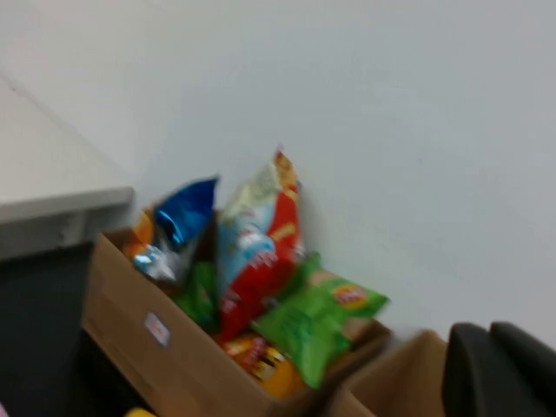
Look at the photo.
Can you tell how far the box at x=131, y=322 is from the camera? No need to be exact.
566 mm
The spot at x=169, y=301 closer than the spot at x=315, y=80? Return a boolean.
True
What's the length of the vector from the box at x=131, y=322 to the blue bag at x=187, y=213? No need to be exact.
133 mm
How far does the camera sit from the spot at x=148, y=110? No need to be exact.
858 mm
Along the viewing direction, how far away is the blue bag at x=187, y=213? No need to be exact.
551 mm
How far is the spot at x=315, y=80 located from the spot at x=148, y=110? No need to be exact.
330 mm
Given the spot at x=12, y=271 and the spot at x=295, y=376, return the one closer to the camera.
The spot at x=295, y=376
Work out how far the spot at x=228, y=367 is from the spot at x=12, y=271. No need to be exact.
371 mm
